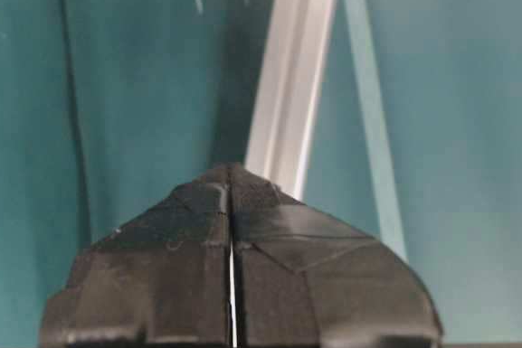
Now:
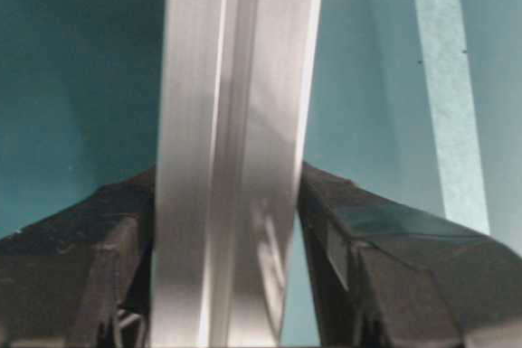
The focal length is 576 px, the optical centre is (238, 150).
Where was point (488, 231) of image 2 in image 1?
[398, 223]
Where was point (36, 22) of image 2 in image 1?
[191, 109]
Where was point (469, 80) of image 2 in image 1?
[387, 148]
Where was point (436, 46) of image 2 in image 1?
[372, 132]
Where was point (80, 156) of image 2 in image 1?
[202, 173]
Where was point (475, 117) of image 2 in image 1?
[390, 165]
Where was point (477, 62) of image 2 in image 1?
[391, 140]
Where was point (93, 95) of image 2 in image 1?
[213, 144]
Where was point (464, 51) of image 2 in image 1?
[385, 135]
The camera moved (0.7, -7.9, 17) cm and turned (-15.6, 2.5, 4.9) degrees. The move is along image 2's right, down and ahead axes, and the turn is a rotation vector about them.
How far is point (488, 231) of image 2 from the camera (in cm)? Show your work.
Match in image 1: (398, 223)
Lens distortion: small
With the camera's turn undone = (398, 223) rotated by (15.6, -2.5, -4.9) degrees = (371, 53)
Parallax in y = 53 - 231 = -178 px
Pixels from centre = 53 - 150 = -97 px
Depth = (focal length × move down - pixels from centre × move ahead) / parallax = (576 × (-7.9) - (-97) × 17) / (-178) = (-4550.4 - (-1649)) / (-178) = -2901.4 / (-178) = 16.3 cm
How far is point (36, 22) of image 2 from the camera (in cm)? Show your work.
Match in image 1: (191, 109)
Lens distortion: small
With the camera's turn undone = (191, 109) rotated by (15.6, -2.5, -4.9) degrees = (151, -51)
Parallax in x = 151 - 36 = 115 px
Pixels from centre = 151 - 238 = -87 px
Depth = (focal length × move right - pixels from centre × move ahead) / parallax = (576 × 0.7 - (-87) × 17) / 115 = (403.2 - (-1479)) / 115 = 1882.2 / 115 = 16.4 cm
